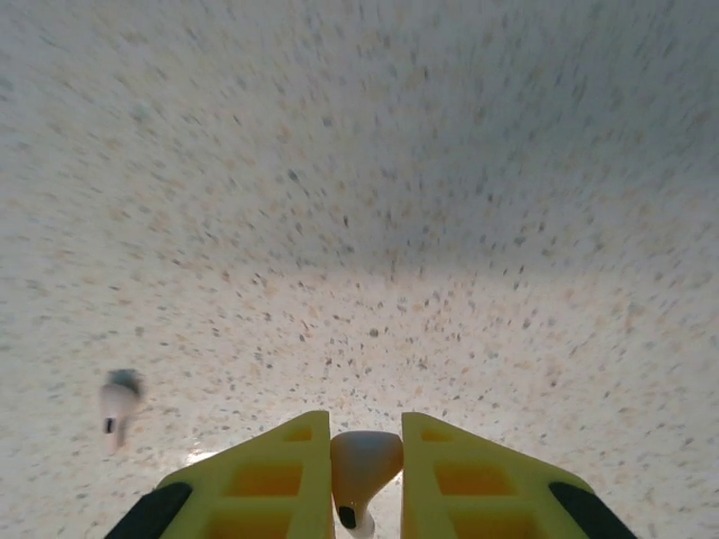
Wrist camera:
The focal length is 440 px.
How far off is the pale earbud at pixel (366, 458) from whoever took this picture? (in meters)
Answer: 0.09 meters
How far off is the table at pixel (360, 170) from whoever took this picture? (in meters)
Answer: 0.18 meters
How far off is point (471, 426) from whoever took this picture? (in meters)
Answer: 0.18 meters
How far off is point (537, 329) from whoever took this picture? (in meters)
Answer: 0.18 meters
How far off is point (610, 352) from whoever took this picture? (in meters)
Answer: 0.18 meters
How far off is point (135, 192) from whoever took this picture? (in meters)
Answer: 0.19 meters
